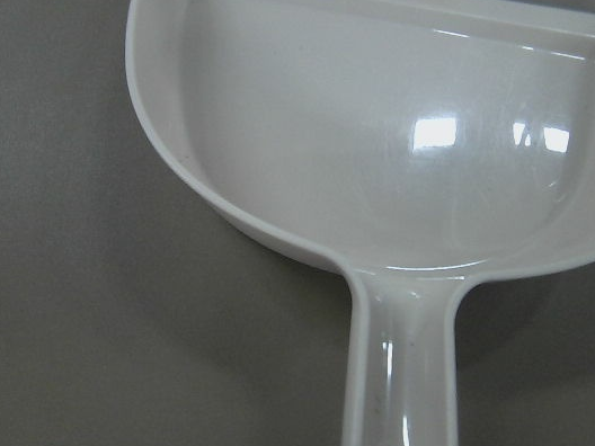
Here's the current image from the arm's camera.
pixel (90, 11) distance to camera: 25.5 centimetres
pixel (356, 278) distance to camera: 16.3 centimetres
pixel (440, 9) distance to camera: 26.2 centimetres
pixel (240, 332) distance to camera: 21.8 centimetres
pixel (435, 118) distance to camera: 24.8 centimetres
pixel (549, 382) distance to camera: 21.9 centimetres
